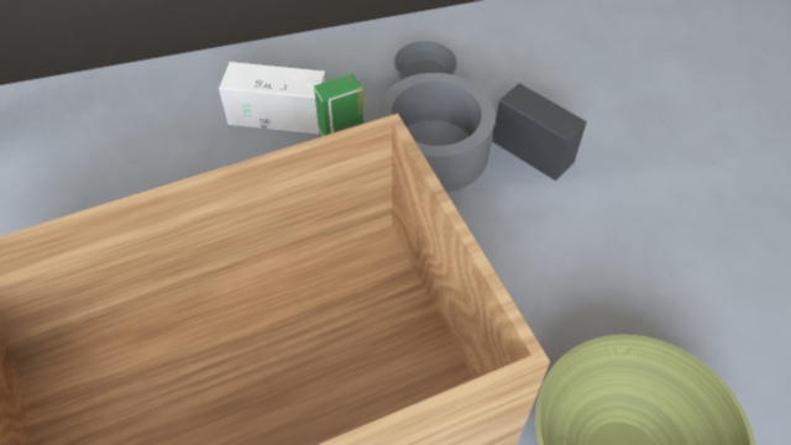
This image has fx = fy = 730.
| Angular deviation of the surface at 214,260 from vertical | 0 degrees |
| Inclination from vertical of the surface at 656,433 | 52 degrees |
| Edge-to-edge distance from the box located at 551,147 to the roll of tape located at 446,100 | 5 mm |
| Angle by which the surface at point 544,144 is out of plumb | 0 degrees |
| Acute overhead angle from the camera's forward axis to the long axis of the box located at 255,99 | 83 degrees |
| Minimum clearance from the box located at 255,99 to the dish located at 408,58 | 71 mm |
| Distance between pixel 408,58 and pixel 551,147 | 186 mm |
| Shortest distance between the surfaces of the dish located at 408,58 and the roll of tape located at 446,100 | 17 mm |
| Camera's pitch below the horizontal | 54 degrees |
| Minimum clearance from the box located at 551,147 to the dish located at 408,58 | 71 mm |
